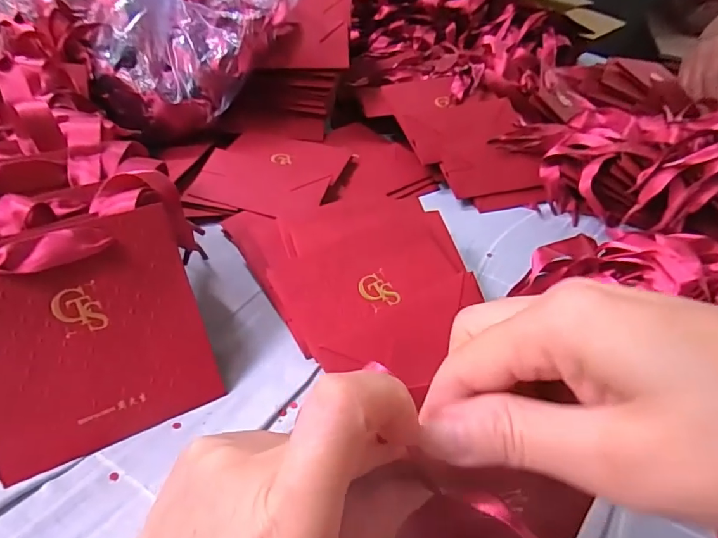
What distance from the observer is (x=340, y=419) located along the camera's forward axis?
0.12 meters

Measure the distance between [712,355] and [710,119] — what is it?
523 mm

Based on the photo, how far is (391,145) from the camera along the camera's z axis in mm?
605

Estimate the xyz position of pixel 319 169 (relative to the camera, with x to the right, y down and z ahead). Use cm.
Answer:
(-4.6, -11.0, 53.9)

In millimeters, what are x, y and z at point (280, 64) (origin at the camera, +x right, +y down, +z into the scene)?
(-95, -240, 572)

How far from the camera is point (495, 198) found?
0.55 metres

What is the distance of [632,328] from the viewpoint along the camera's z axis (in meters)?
0.12

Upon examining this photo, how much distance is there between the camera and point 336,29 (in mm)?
593

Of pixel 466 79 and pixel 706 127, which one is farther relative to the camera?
pixel 466 79

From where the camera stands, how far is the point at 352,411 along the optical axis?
11.9cm

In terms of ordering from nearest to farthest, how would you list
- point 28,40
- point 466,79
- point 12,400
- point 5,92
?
point 12,400 < point 5,92 < point 28,40 < point 466,79

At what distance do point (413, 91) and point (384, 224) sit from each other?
271mm

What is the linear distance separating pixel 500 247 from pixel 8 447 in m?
0.44

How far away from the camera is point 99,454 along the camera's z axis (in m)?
0.28

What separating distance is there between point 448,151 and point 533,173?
0.318 ft

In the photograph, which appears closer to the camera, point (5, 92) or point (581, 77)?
point (5, 92)

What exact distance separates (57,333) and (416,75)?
22.94 inches

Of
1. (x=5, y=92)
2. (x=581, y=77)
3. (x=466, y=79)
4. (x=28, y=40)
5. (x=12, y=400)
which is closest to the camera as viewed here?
(x=12, y=400)

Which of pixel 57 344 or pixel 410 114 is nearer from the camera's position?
pixel 57 344

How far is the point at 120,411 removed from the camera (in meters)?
0.29

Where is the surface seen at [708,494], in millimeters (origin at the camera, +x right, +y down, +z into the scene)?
(71, 47, 100)

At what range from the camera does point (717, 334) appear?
111 mm

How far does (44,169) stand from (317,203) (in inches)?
9.51
